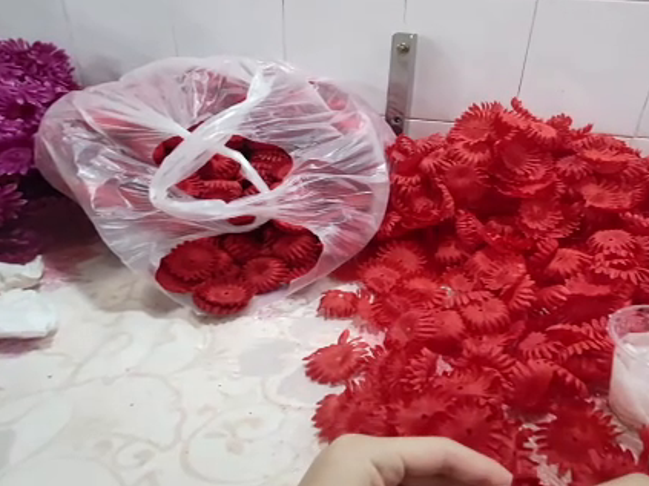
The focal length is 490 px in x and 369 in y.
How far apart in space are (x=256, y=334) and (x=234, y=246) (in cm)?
10.6

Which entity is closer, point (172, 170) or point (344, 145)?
point (172, 170)

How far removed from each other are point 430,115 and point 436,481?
19.58 inches

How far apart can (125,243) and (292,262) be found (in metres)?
0.124

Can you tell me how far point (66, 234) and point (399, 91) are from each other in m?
0.406

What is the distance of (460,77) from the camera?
53.3 centimetres

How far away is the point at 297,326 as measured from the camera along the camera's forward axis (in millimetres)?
382

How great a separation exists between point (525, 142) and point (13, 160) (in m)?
0.449

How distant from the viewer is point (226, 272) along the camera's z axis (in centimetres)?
42.6

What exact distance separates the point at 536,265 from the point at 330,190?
0.183 metres

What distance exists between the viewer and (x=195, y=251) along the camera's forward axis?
409 millimetres

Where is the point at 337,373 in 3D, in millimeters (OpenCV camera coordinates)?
(11, 103, 323)

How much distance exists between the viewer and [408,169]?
45.3cm

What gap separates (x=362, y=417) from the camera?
27.5cm

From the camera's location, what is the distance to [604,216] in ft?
1.248

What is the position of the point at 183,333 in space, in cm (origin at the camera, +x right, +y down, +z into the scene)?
(-9.5, 7.9, 38.3)

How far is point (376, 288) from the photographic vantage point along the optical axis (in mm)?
407

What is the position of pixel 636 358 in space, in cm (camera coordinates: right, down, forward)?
(17.6, 8.7, 26.6)

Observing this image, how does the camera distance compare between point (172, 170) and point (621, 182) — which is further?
point (621, 182)

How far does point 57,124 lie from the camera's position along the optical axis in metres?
0.413
